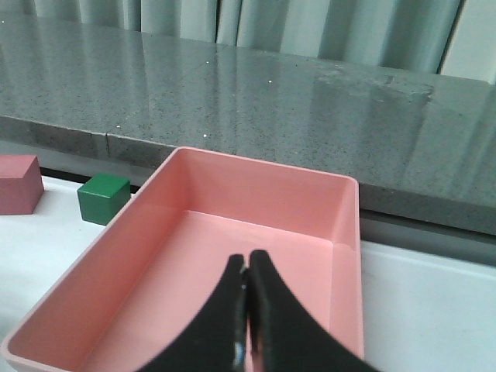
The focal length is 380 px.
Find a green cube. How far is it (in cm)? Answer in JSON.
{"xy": [102, 197], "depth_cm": 49.3}
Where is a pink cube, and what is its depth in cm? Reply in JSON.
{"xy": [21, 185], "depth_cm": 49.9}
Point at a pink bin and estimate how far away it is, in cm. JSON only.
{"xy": [209, 205], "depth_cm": 54.2}
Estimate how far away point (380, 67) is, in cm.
103.3
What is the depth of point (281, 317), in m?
0.078
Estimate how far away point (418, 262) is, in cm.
51.1
